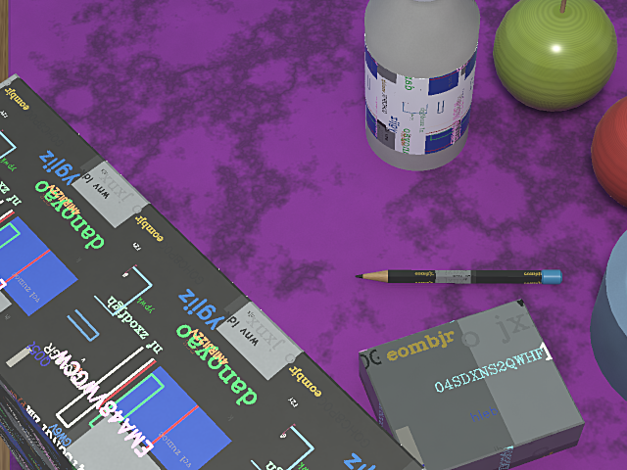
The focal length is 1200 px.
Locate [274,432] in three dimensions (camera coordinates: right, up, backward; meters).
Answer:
(-0.009, -0.045, -0.271)

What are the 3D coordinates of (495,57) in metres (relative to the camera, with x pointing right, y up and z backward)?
(0.098, 0.096, -0.645)

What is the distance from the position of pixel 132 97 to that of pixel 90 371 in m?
0.419

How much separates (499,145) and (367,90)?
8.4 centimetres

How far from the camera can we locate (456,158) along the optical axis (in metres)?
0.649

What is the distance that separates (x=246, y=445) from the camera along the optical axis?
0.269 metres

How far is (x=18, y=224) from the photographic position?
304 millimetres

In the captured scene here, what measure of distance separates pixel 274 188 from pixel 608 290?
0.190m

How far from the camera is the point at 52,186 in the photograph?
1.018ft

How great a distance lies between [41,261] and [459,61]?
32.6cm

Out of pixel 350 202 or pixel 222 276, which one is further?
pixel 350 202

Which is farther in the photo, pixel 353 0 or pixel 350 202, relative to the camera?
pixel 353 0

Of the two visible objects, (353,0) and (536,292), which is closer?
(536,292)

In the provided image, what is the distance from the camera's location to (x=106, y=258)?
298 mm

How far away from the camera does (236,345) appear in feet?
0.929

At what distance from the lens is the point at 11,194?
0.310 metres

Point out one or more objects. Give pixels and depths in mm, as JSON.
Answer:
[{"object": "pencil", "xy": [467, 276], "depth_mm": 601}, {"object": "box", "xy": [472, 393], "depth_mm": 544}]

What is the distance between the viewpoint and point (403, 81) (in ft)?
1.921
